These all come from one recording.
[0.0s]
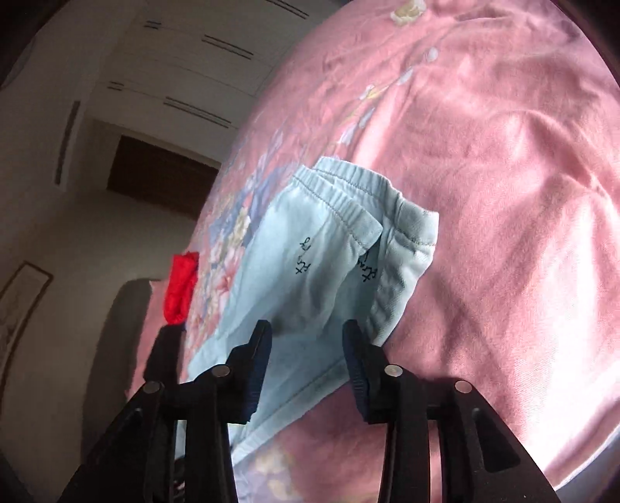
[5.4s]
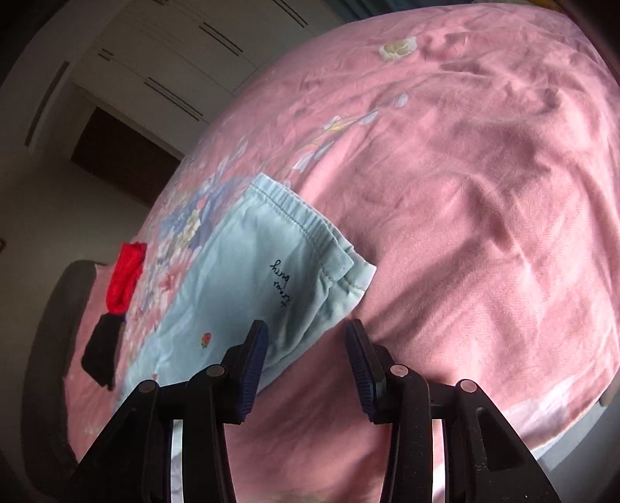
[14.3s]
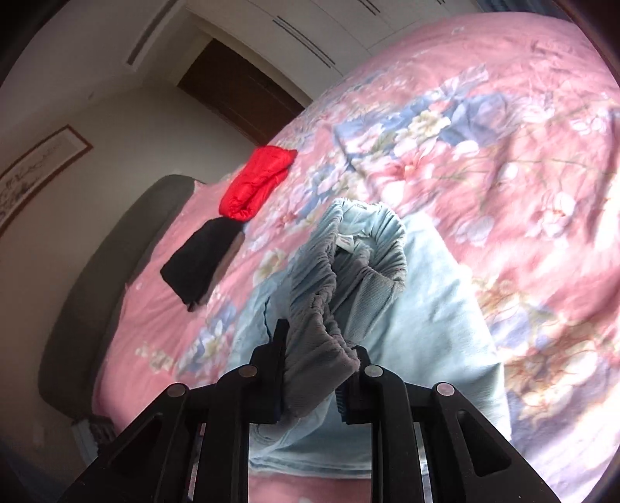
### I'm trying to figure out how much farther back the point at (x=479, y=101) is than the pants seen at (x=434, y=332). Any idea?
7.2 cm.

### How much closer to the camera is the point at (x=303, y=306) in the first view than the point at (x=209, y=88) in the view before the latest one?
152.0 cm.

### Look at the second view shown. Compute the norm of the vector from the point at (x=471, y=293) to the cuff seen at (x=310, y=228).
9.9 cm.

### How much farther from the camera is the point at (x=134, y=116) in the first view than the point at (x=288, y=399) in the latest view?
144.5 cm.

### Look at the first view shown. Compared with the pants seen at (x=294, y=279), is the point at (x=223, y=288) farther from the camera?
Yes.

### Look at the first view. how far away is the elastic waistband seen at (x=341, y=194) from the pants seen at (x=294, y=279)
6.2 cm.

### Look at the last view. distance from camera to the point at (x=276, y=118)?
285.4 cm.

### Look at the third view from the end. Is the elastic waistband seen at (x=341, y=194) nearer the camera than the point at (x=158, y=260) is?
Yes.

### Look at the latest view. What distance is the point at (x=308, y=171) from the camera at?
47.7 cm.

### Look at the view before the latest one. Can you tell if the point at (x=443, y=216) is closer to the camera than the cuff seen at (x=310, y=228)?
Yes.

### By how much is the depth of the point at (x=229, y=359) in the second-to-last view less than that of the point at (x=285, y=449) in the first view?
3.8 cm.

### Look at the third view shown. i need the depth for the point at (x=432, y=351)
12.3 cm.

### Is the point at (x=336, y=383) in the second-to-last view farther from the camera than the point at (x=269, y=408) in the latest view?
Yes.

